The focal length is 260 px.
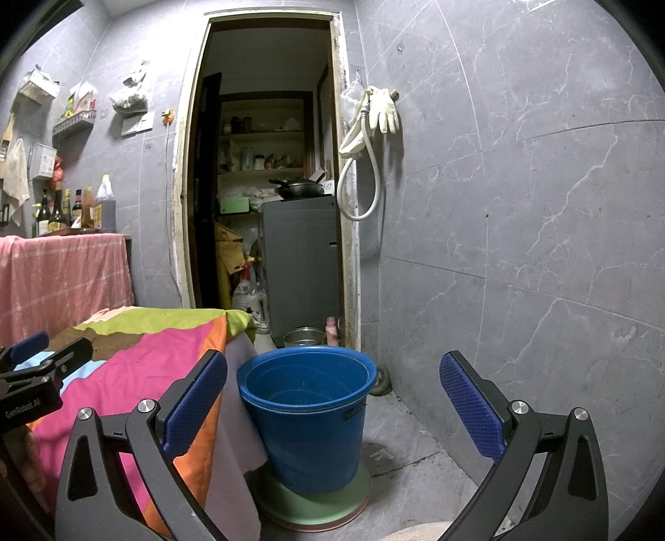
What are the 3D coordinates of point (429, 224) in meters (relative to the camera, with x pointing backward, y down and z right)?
(-0.708, -0.157, 0.297)

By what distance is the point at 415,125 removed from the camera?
2.244ft

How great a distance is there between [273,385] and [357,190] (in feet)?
2.673

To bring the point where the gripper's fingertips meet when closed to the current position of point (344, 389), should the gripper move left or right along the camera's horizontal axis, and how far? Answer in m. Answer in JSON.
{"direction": "right", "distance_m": 0.033}

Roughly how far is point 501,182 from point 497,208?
5.7 cm

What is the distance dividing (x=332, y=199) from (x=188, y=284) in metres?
0.890

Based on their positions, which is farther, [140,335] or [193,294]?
[193,294]

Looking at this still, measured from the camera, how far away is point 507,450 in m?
0.046

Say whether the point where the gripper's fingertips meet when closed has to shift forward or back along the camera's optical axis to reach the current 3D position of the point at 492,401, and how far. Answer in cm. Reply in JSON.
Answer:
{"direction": "back", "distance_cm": 6.1}

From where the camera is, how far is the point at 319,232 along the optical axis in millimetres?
1408

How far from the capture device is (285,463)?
1.273 feet

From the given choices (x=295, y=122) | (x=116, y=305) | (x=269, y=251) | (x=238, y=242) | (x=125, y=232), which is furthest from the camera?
(x=295, y=122)

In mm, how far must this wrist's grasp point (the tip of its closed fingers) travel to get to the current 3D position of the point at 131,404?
286

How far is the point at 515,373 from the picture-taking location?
408mm

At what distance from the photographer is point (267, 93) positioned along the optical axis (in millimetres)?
1917

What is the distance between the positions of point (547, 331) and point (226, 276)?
1.912 meters

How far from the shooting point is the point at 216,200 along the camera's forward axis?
1816 mm

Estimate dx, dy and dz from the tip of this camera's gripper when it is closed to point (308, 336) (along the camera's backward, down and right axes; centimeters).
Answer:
(-121.0, 28.0, -11.7)

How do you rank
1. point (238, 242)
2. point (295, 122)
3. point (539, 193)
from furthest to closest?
1. point (295, 122)
2. point (238, 242)
3. point (539, 193)

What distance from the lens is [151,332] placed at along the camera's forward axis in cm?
42.1

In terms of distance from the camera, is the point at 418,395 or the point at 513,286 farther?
the point at 418,395

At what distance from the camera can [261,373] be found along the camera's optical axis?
0.520 meters

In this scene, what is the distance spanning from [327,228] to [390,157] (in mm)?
618

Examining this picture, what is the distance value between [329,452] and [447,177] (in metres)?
0.695

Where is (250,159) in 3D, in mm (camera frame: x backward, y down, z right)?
(-2048, -1059, -715)

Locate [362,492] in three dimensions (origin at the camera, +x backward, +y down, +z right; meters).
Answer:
(-0.454, 0.520, 0.078)

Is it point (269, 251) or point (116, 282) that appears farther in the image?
point (269, 251)
